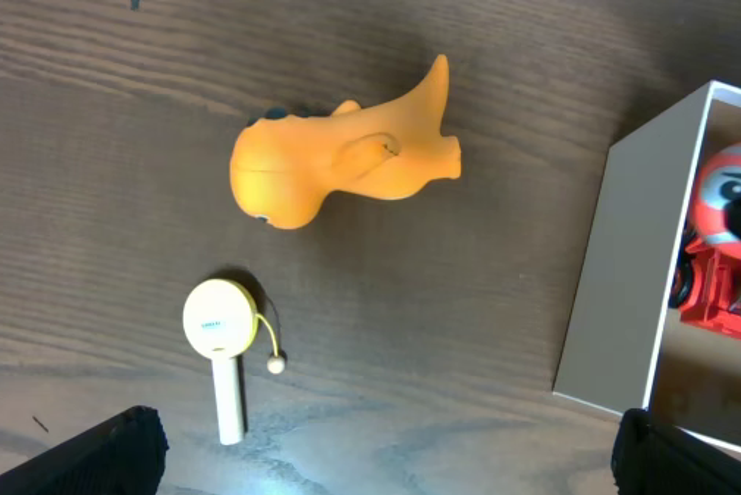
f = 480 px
Operator: Does the orange toy seen at (373, 152) lie closer than 10 cm to the tips of the claw? (yes/no)
Robot: no
